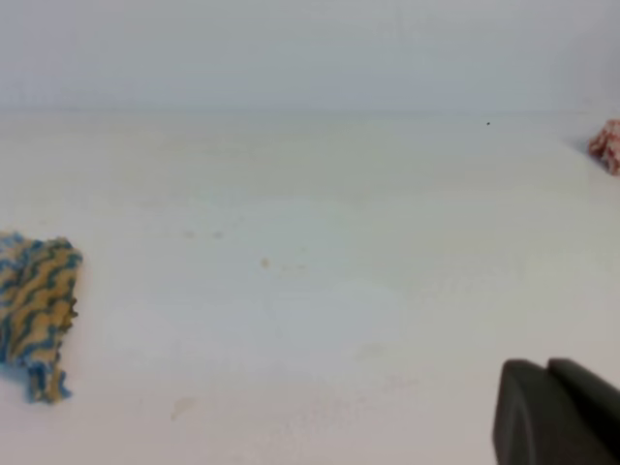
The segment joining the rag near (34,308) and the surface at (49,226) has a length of 9.7 cm.
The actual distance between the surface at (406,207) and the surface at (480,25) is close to 22.9 cm.
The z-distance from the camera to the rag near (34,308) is 33.3 cm.
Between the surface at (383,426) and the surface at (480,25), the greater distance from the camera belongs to the surface at (480,25).
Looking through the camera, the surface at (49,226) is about 41.3 cm away.
